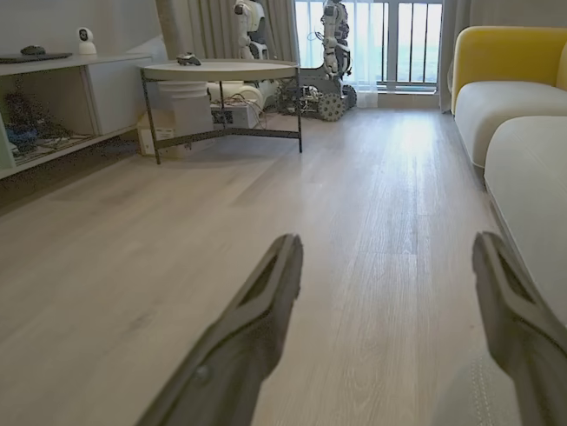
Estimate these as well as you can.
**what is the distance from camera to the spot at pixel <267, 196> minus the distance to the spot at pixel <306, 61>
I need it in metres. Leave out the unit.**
-1.85

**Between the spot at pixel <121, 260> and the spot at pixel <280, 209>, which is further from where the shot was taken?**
spot at pixel <280, 209>

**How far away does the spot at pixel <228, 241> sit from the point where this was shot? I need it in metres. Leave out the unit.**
1.51

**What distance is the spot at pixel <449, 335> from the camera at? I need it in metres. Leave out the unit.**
0.95

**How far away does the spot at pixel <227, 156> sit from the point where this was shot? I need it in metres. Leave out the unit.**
2.46

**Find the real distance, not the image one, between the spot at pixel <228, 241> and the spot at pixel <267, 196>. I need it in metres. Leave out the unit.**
0.40

